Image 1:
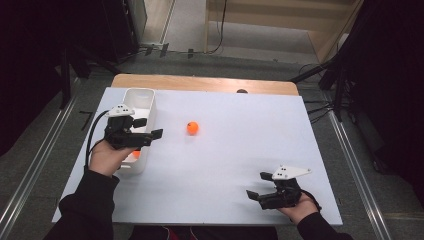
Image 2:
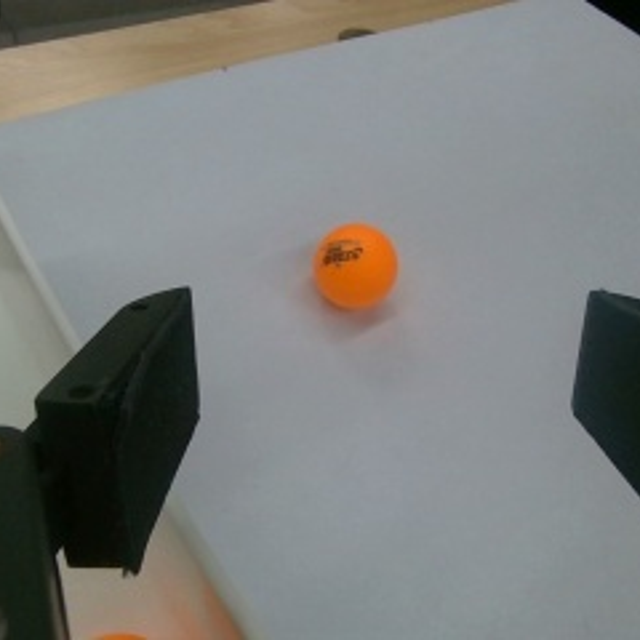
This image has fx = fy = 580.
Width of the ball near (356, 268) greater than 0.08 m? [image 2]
no
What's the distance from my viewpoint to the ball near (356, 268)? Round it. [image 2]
around 0.26 m
